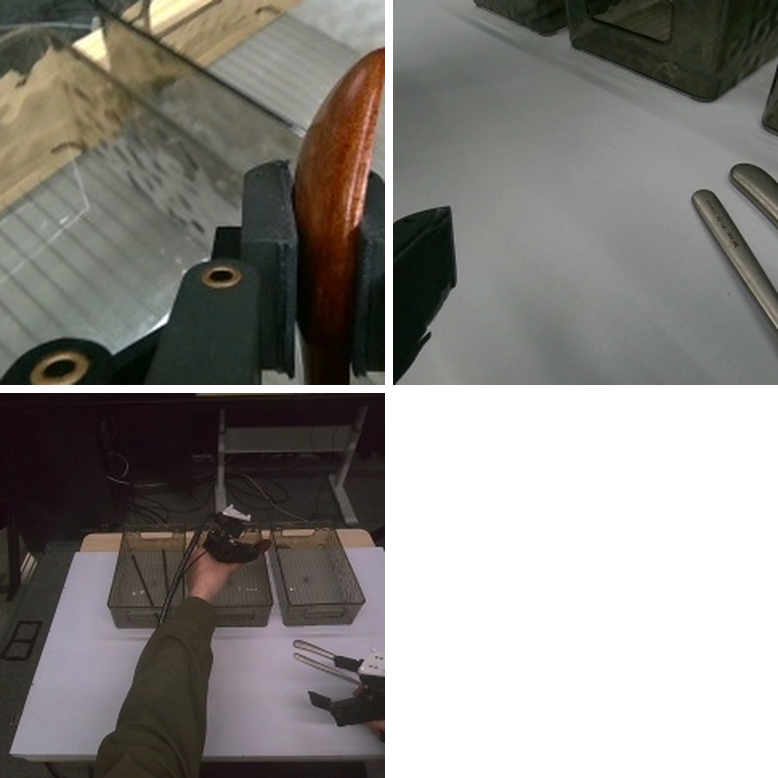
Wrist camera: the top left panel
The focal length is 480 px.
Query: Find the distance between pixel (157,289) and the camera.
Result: That's 22.5 cm.
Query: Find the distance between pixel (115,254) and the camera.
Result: That's 23.6 cm.
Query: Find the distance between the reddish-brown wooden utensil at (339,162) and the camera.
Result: That's 8.3 cm.
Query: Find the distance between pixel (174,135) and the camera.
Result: That's 18.7 cm.
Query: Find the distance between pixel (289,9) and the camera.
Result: That's 33.7 cm.
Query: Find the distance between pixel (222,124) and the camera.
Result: That's 21.0 cm.
